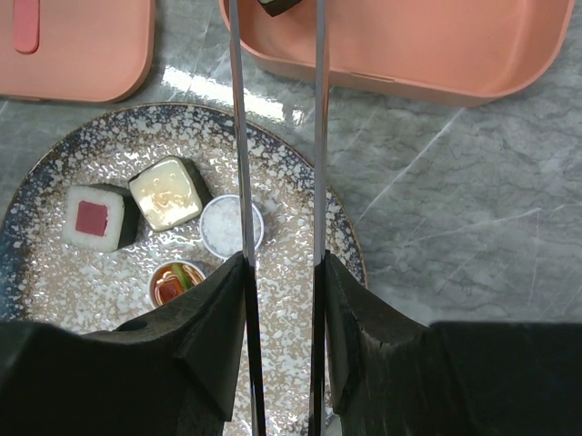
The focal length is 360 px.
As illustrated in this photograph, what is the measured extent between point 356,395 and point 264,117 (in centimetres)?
21.4

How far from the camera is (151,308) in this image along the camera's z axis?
26.4 centimetres

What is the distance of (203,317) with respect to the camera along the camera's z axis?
0.270 ft

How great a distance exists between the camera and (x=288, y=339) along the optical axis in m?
0.255

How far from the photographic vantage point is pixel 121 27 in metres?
0.244

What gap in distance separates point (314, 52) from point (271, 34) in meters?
0.031

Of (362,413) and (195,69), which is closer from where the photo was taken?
(362,413)

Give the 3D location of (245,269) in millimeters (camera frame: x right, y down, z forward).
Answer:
(-20, 20, 135)

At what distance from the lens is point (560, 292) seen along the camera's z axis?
0.794 ft

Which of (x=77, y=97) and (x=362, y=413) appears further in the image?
(x=77, y=97)

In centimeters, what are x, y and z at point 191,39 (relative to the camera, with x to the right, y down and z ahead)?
(-7.4, -12.3, 24.7)

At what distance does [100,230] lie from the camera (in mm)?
234

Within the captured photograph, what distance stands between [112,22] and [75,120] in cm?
7.5

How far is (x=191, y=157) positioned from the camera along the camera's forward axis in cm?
24.7

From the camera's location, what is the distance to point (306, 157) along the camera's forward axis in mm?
249

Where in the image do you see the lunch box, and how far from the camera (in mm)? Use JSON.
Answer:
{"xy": [409, 45], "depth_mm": 230}

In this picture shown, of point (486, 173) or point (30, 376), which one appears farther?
point (486, 173)

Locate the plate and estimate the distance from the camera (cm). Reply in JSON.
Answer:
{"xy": [338, 227], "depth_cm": 23.2}

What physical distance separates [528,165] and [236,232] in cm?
19.7
